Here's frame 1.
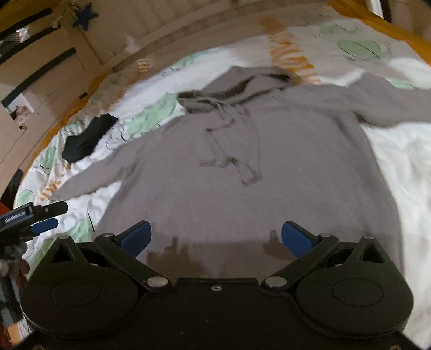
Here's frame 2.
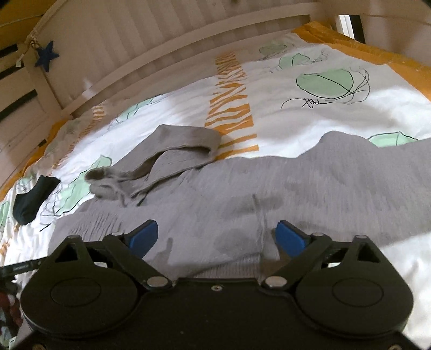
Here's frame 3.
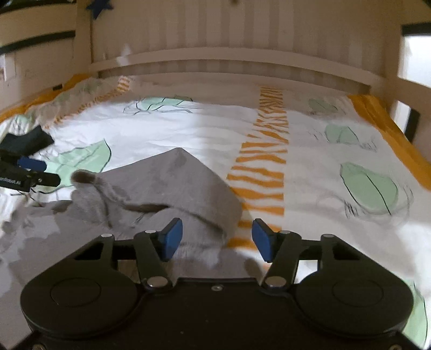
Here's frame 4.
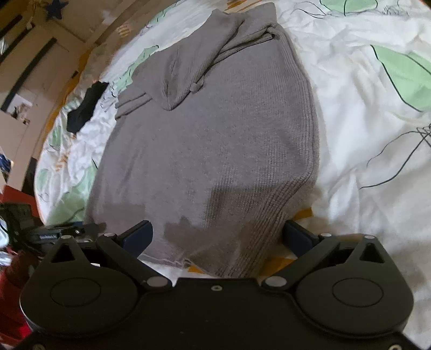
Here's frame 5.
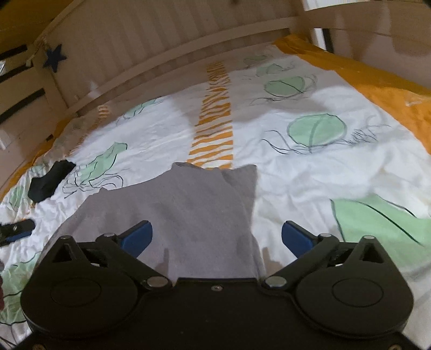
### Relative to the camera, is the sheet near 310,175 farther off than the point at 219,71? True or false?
False.

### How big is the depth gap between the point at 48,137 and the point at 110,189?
663 millimetres.

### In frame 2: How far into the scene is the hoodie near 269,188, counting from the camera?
198 millimetres.

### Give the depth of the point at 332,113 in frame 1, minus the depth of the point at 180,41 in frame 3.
-682 millimetres.

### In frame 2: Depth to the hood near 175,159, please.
288 millimetres.

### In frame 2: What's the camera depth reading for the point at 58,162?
769 millimetres.

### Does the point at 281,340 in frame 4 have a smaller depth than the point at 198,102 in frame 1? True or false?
True.

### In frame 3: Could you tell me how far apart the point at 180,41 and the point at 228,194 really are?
1049 millimetres.

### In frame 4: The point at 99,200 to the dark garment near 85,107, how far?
578 millimetres.

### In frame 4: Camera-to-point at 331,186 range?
134 millimetres.

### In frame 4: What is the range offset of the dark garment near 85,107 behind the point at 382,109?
560 millimetres.

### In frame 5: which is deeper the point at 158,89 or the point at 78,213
The point at 158,89.

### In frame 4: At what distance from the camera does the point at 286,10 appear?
266 millimetres.

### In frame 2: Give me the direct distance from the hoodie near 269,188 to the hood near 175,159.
150 millimetres.

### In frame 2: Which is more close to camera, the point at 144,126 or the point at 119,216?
The point at 119,216.

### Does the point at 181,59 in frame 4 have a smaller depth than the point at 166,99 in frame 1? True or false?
True.

